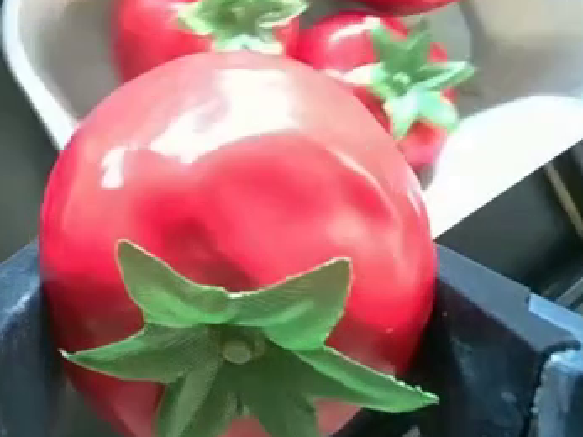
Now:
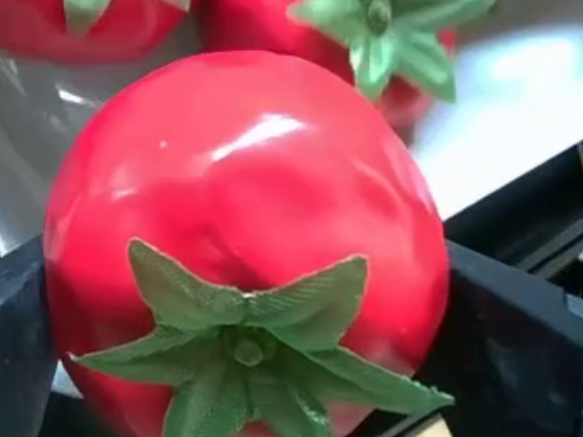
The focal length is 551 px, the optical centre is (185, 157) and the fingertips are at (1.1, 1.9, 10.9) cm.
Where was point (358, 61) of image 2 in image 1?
[390, 110]
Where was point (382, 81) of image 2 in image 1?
[407, 123]
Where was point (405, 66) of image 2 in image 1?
[423, 113]
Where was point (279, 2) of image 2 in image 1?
[338, 73]
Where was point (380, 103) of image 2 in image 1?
[405, 139]
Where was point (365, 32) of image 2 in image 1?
[393, 92]
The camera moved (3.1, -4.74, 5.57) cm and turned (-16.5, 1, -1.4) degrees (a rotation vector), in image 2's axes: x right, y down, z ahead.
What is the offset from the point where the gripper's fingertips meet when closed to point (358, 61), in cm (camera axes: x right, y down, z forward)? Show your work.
Match in image 1: (390, 110)
Lens distortion: small
With the camera's turn undone = (390, 110) rotated by (16.5, -1, 1.4) degrees = (396, -52)
Parallax in y = -52 − 61 = -113 px
Pixels from centre = -52 − 157 = -209 px
Depth = (focal length × move down − pixels from centre × move ahead) ÷ parallax = (551 × (-4.74) − (-209) × 5.57) ÷ (-113) = (-2611.74 − (-1164.13)) ÷ (-113) = -1447.61 ÷ (-113) = 12.8 cm
Right of the camera = (x − centre x) × depth ÷ focal length = (358 − 185) × 12.8 ÷ 551 = 4.0 cm
Down from the camera = (y − centre y) × depth ÷ focal length = (61 − 157) × 12.8 ÷ 551 = -2.2 cm
From the fingertips = (right, down, depth) − fingertips = (4.0, -2.2, 12.8) − (1.1, 1.9, 10.9) = (2.9, -4.1, 1.9) cm
Would the fingertips close on that exact spot? no
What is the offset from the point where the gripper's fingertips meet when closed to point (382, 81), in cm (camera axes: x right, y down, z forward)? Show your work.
Match in image 1: (407, 123)
Lens distortion: small
With the camera's turn undone = (407, 123) rotated by (16.5, -1, 1.4) degrees = (412, -37)
Parallax in y = -37 − 81 = -118 px
Pixels from centre = -37 − 157 = -194 px
Depth = (focal length × move down − pixels from centre × move ahead) ÷ parallax = (551 × (-4.74) − (-194) × 5.57) ÷ (-118) = (-2611.74 − (-1080.58)) ÷ (-118) = -1531.16 ÷ (-118) = 13.0 cm
Right of the camera = (x − centre x) × depth ÷ focal length = (382 − 185) × 13.0 ÷ 551 = 4.6 cm
Down from the camera = (y − centre y) × depth ÷ focal length = (81 − 157) × 13.0 ÷ 551 = -1.8 cm
From the fingertips = (right, down, depth) − fingertips = (4.6, -1.8, 13.0) − (1.1, 1.9, 10.9) = (3.5, -3.7, 2.1) cm
Would the fingertips close on that exact spot? no
